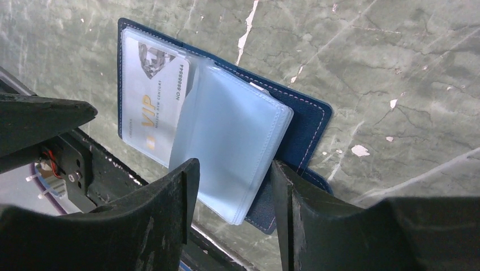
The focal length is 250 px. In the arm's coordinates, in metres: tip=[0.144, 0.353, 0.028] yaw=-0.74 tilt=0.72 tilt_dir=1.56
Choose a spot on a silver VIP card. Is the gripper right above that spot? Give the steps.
Silver VIP card: pixel (155, 66)
Going straight down, the gripper lands at: (241, 160)
Gap right in the picture ≈ -0.064 m
Gap up in the picture ≈ 0.055 m
Picture right, in the arm's axes = (cos(yaw), sin(yaw)) = (cos(-0.74), sin(-0.74)) = (0.738, -0.674)
Picture up, in the arm's axes = (-sin(yaw), cos(yaw)) = (0.674, 0.738)
Move = gap right × picture right + gap up × picture up = -0.064 × (0.738, -0.674) + 0.055 × (0.674, 0.738) = (-0.010, 0.084) m
New position = tip + move = (0.144, 0.353) + (-0.010, 0.084) = (0.134, 0.437) m
Distance to move = √((-0.010)² + 0.084²) = 0.085 m
Lined up (within 0.02 m)? 0.085 ≥ 0.02, so no
